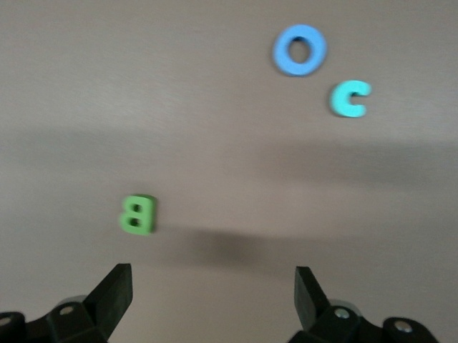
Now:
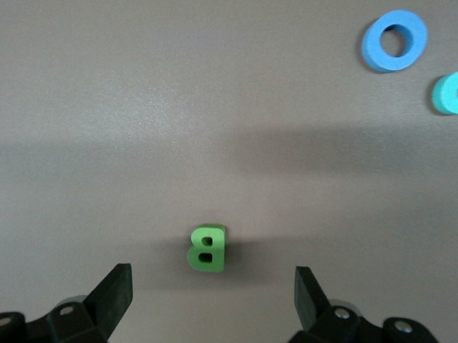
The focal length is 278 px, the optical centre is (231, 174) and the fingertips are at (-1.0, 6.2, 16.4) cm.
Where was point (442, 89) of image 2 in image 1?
[337, 94]
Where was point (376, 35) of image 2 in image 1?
[285, 44]
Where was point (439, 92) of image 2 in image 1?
[335, 97]
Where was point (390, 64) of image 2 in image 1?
[296, 69]
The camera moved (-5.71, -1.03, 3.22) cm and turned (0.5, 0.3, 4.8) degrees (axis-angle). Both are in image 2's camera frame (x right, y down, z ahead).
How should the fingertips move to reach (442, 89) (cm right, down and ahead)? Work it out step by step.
Match in image 1: (337, 94)
Lens distortion: small
With the camera's turn undone = (337, 94) rotated by (-0.5, -0.3, -4.8) degrees = (328, 88)
Disparity in x = 328 - 442 = -114 px
Pixels from centre = 328 - 231 = 97 px
Depth = (focal length · move right - pixels from centre · move ahead) / disparity = (278 · (-5.71) - 97 · 3.22) / (-114) = (-1587.38 - 312.34) / (-114) = -1899.72 / (-114) = 16.7 cm
Right of the camera ≈ 12.8 cm
Down from the camera ≈ -5.2 cm
Offset = (right, down, depth) - fingertips = (12.8, -5.2, 16.7) - (-1.0, 6.2, 16.4) = (13.8, -11.4, 0.3) cm
Between the fingers? no
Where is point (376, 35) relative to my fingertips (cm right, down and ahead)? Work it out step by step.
Match in image 1: (285, 44)
Lens distortion: small
With the camera's turn undone = (285, 44) rotated by (-0.5, -0.3, -4.8) degrees = (272, 43)
Disparity in x = 272 - 376 = -104 px
Pixels from centre = 272 - 231 = 41 px
Depth = (focal length · move right - pixels from centre · move ahead) / disparity = (278 · (-5.71) - 41 · 3.22) / (-104) = (-1587.38 - 132.02) / (-104) = -1719.4 / (-104) = 16.5 cm
Right of the camera ≈ 8.7 cm
Down from the camera ≈ -8.4 cm
Offset = (right, down, depth) - fingertips = (8.7, -8.4, 16.5) - (-1.0, 6.2, 16.4) = (9.7, -14.6, 0.1) cm
Between the fingers? no
